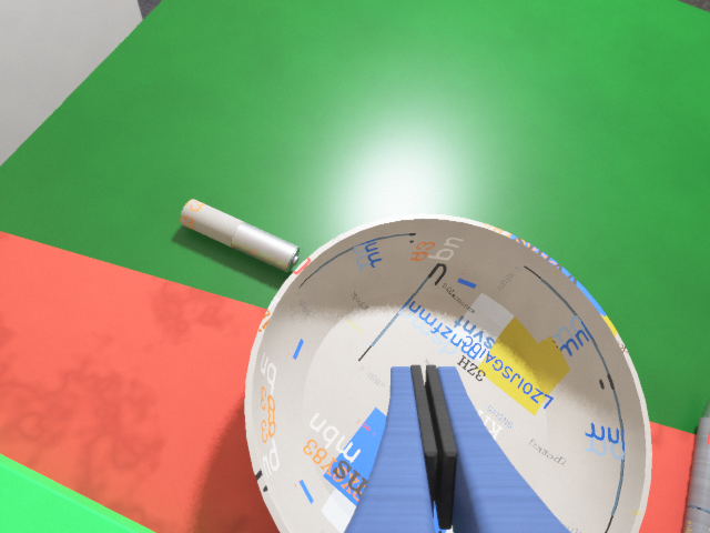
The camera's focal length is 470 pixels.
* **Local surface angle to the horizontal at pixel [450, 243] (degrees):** 71
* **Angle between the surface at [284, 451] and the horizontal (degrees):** 48
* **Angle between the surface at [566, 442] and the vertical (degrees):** 48
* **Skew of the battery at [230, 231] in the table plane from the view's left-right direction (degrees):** 23
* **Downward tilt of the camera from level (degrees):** 63
